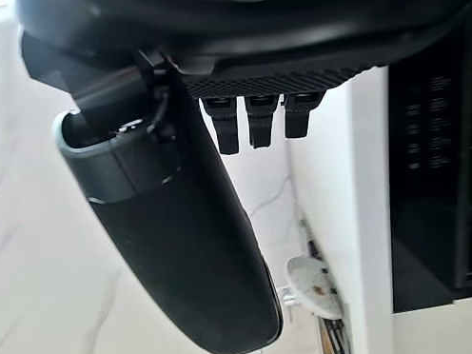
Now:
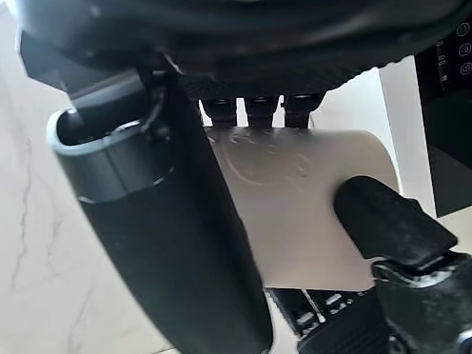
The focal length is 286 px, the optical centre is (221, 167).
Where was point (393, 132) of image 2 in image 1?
[354, 207]
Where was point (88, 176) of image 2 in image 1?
on the gripper
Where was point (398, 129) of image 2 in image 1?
[359, 206]
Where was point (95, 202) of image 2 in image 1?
on the gripper
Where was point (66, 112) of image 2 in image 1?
on the gripper
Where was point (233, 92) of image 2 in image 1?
on the gripper
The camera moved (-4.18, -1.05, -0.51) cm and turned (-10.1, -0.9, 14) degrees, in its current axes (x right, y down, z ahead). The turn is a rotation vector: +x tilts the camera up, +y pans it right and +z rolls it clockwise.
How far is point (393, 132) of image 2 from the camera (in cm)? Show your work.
Match in image 1: (354, 207)
Lens distortion: small
Corrected for the turn = (354, 207) rotated by (10.1, 0.9, -14) degrees = (359, 123)
Shift in x = 359 - 393 = -34 px
Pixels from centre = 359 - 221 = 138 px
Depth = (focal length · move right - pixels from centre · move ahead) / shift = (286 · (-4.18) - 138 · (-0.51)) / (-34) = (-1195.48 - (-70.38)) / (-34) = -1125.1 / (-34) = 33.1 cm
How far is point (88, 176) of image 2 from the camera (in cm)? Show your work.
Match in image 1: it moves with the camera, so can't triangulate
Estimated depth ≈ 5.8 cm
